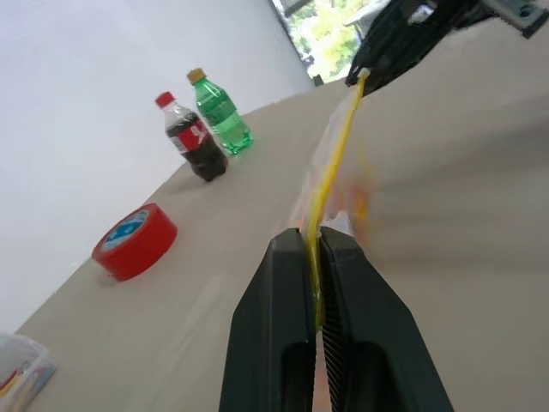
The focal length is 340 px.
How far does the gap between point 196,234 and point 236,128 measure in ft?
0.81

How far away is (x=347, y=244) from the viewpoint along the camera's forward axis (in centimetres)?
8.1

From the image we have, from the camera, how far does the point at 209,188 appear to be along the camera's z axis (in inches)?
22.88

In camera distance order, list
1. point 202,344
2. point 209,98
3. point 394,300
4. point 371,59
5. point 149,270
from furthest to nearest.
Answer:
point 209,98, point 149,270, point 202,344, point 371,59, point 394,300

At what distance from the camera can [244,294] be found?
0.236ft

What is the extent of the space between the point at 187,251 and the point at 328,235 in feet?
1.25

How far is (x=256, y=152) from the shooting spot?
23.49 inches

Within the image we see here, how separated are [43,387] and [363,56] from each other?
17.31 inches

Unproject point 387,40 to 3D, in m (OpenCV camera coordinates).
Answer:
(0.069, -0.102, 0.205)

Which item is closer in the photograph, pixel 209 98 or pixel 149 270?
pixel 149 270

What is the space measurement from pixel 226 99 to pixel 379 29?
0.44 m

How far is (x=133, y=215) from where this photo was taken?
0.52 meters

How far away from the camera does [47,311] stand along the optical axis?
0.53m

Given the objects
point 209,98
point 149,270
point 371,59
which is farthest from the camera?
point 209,98

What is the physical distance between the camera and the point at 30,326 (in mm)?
514

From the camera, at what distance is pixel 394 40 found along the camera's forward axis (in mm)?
204

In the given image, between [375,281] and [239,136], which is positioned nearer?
[375,281]

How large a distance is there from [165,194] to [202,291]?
0.39 meters

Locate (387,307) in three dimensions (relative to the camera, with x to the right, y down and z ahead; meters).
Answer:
(0.022, 0.019, 0.065)

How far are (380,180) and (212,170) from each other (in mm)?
345

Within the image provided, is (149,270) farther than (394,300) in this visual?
Yes

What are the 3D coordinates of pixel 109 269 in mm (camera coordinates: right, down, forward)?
(-225, 83, 459)

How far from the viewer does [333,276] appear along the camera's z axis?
0.235ft
